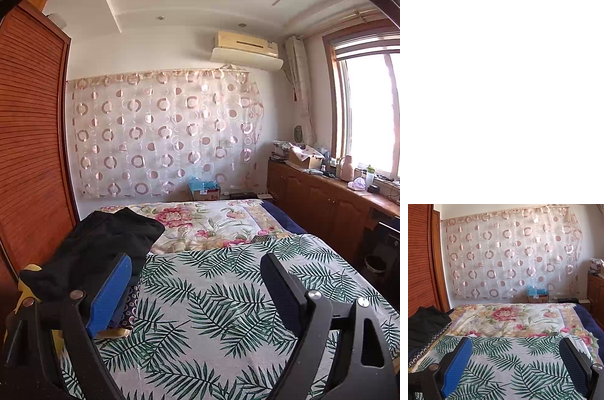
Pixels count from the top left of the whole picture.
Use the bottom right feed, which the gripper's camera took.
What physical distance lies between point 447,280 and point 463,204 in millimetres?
1353

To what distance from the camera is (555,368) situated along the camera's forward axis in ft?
1.21

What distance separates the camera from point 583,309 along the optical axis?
1.30 meters

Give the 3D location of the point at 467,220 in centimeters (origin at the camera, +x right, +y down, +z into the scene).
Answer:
(-64.0, -130.3, 186.5)

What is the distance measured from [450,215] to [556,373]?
252.5 cm

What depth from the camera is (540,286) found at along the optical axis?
6.954 feet

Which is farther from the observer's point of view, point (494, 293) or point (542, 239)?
point (494, 293)

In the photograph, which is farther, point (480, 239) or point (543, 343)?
point (480, 239)

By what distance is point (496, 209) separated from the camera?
5.798 feet

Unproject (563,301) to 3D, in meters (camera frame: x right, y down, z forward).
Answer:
(0.885, -0.004, 1.963)

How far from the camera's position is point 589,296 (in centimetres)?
193.9

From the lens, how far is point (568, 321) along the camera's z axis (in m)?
1.12

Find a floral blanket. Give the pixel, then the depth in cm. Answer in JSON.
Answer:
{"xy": [508, 316], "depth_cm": 133.9}

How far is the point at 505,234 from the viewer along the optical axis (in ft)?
6.23

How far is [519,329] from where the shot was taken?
1.10 meters

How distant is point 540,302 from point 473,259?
4.096ft

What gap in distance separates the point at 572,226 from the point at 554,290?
109.8 cm

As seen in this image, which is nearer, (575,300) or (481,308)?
(481,308)

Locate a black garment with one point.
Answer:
[417, 329]
